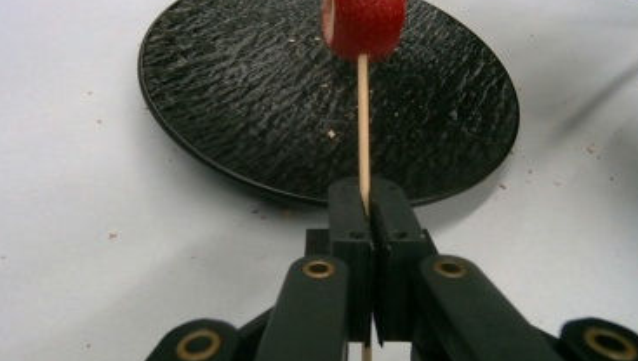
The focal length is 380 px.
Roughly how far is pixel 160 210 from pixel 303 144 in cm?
7.0

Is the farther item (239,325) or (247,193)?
(247,193)

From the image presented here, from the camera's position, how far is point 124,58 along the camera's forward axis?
224 mm

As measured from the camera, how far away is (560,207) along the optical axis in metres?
0.20

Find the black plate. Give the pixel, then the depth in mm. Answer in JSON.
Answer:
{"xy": [242, 91], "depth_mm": 202}

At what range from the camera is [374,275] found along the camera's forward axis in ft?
0.27

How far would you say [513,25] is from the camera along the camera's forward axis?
1.051 feet

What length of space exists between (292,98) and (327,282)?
153 mm

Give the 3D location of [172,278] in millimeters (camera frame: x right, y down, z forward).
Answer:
(-56, 38, 145)

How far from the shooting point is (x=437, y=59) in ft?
0.79

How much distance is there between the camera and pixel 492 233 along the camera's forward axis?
17.8 cm

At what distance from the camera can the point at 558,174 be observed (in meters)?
0.21

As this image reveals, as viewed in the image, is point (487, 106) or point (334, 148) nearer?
point (334, 148)

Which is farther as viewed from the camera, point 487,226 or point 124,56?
point 124,56

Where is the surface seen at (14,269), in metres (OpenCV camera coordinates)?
(-0.113, 0.033, 0.140)

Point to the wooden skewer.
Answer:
(364, 117)

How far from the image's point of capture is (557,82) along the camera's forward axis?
0.891 feet

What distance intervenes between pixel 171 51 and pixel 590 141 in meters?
0.25

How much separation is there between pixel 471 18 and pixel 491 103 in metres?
0.14
